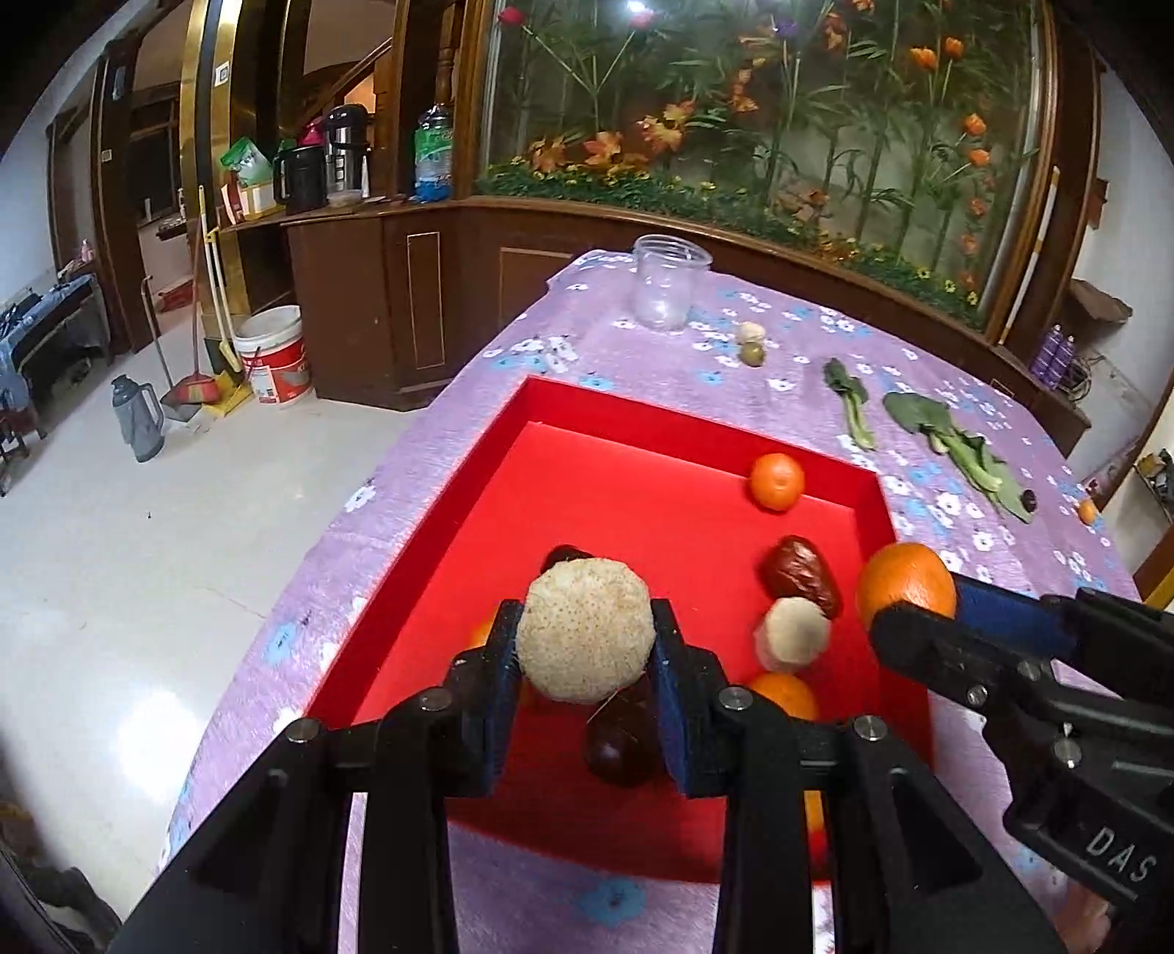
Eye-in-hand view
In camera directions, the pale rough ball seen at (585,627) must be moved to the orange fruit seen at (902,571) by 8.8 centimeters right, 0.8 centimeters up and 0.6 centimeters forward.
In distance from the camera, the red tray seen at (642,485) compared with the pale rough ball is farther.
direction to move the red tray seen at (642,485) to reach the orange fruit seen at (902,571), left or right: right
